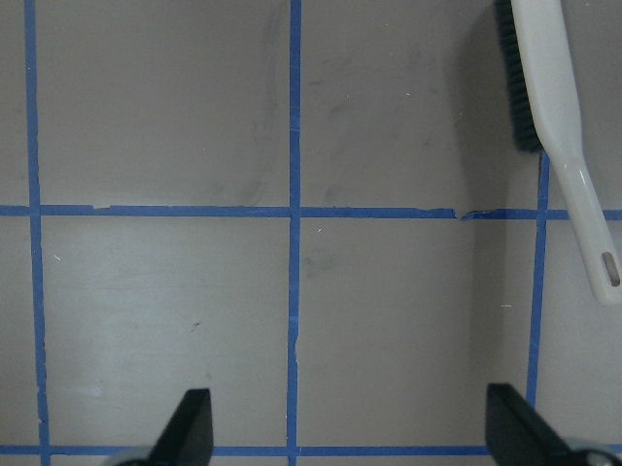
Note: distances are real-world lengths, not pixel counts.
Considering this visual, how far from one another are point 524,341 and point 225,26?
0.415 metres

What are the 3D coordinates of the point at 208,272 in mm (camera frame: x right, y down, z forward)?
(-104, 41, 430)

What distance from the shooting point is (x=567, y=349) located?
1.462 feet

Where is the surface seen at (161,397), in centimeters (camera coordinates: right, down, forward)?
(-15.2, 16.5, 44.0)

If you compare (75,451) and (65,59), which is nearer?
(65,59)

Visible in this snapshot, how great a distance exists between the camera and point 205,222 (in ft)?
1.398

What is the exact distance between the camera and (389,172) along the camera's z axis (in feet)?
1.397

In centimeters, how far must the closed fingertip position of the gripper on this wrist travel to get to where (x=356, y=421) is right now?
31.7

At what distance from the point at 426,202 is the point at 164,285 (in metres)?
0.263

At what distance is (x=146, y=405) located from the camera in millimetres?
441

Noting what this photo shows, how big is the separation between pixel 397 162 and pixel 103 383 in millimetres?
356

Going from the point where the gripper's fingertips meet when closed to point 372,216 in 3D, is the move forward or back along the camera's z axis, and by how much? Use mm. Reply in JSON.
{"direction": "forward", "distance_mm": 269}

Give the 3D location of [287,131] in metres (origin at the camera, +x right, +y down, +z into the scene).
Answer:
(-0.028, -0.092, 0.421)

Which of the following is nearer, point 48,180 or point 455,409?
point 48,180

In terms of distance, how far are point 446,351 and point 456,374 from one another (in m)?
0.025

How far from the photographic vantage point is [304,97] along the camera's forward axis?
0.418 m

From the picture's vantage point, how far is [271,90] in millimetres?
417

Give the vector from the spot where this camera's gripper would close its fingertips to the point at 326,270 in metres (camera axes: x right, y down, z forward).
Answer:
(-0.002, -0.021, 0.273)

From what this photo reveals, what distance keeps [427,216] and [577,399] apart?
0.799 feet

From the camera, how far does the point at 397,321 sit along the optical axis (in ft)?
1.440

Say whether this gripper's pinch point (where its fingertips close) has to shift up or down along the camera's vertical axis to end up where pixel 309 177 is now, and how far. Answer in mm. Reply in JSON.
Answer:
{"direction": "up", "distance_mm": 110}

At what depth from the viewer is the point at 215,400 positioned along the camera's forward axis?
44.2cm

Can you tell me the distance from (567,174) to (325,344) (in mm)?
262

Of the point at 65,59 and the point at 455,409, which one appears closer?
the point at 65,59

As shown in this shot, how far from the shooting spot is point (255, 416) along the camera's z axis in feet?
1.457
